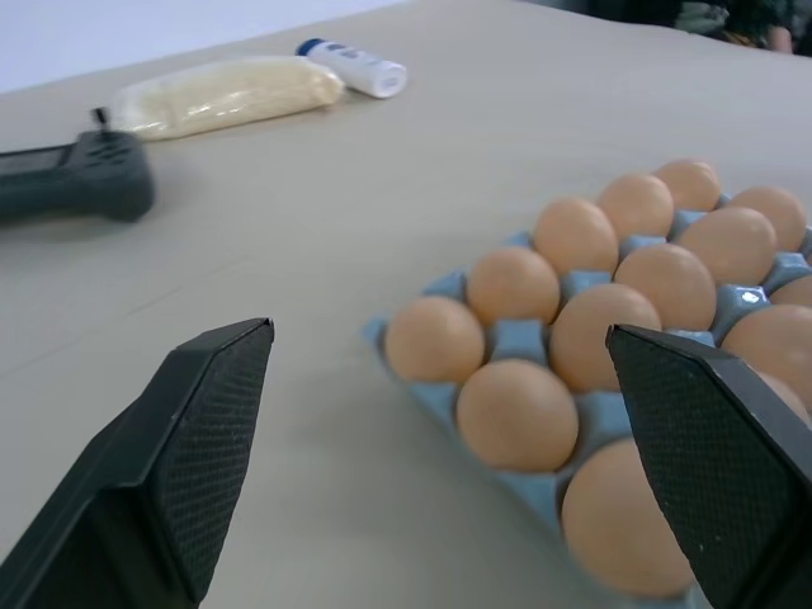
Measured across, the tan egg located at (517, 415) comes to 41 millimetres.
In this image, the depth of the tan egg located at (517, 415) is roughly 162 millimetres.
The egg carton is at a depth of 193 millimetres.
